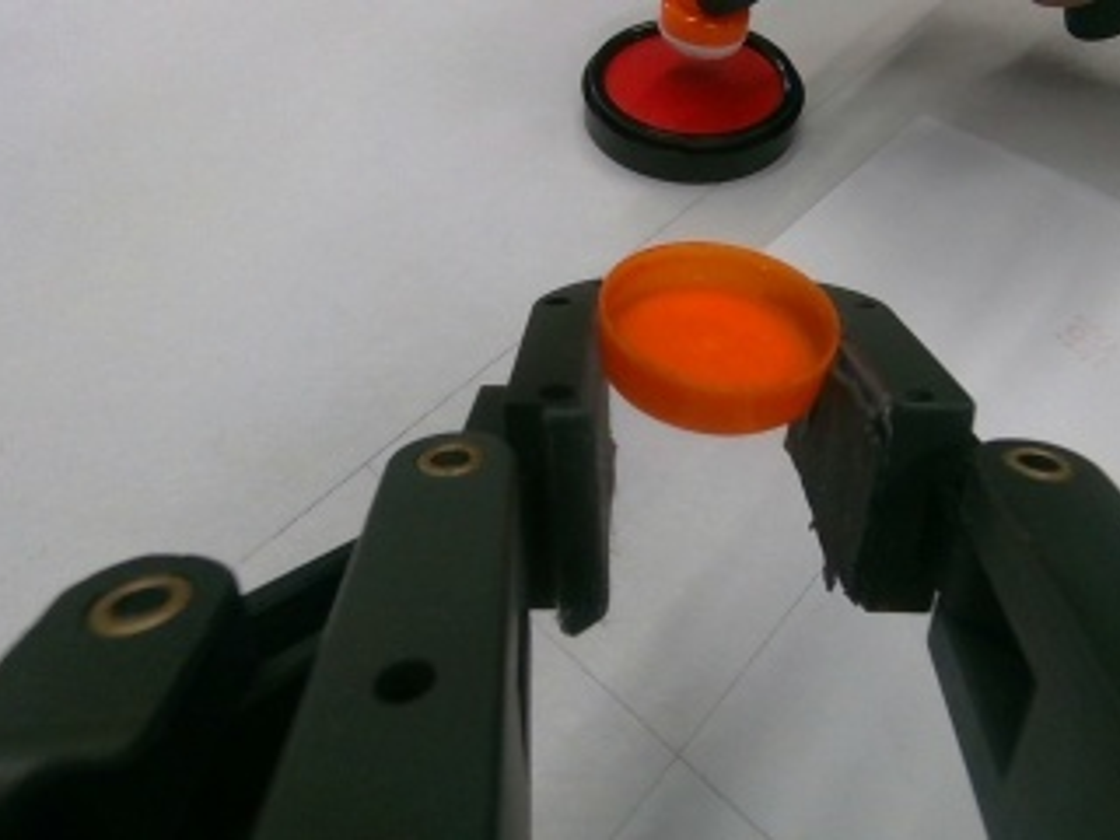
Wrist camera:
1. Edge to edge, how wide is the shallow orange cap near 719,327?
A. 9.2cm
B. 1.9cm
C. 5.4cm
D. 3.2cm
D. 3.2cm
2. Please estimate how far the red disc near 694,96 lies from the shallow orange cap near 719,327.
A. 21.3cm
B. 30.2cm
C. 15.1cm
C. 15.1cm
